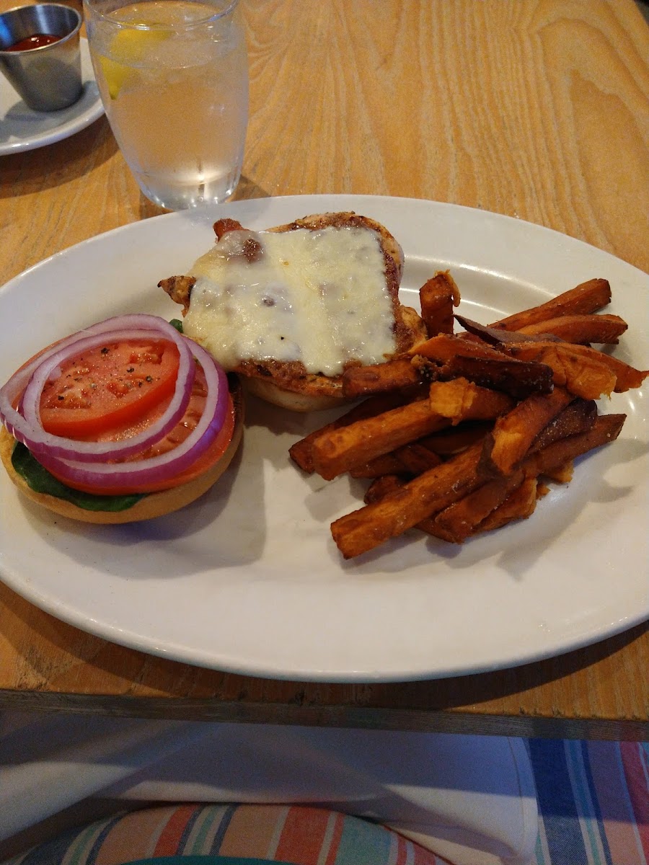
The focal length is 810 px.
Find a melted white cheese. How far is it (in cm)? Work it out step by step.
Location: (293, 299)
Endpoints: (191, 299), (390, 299)
Apparent size = 390 - 191 = 199 px
Actual size ≈ 9.4 cm
Depth = focal length * actual size / apparent size = 810 * 9.4 / 199 = 38.3 cm
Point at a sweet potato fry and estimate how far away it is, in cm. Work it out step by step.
Location: (403, 425)
Endpoints: (313, 458), (505, 394)
Apparent size = sqrt((505 - 313)^2 + (458 - 394)^2) = 202 px
Actual size ≈ 8.3 cm
Depth = focal length * actual size / apparent size = 810 * 8.3 / 202 = 33.3 cm
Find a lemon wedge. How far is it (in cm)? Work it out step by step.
Location: (127, 55)
Endpoints: (107, 83), (148, 30)
Apparent size = sqrt((148 - 107)^2 + (83 - 30)^2) = 67 px
Actual size ≈ 3.6 cm
Depth = focal length * actual size / apparent size = 810 * 3.6 / 67 = 43.5 cm
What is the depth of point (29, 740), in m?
0.376
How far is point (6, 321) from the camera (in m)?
0.407
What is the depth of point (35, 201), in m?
0.543
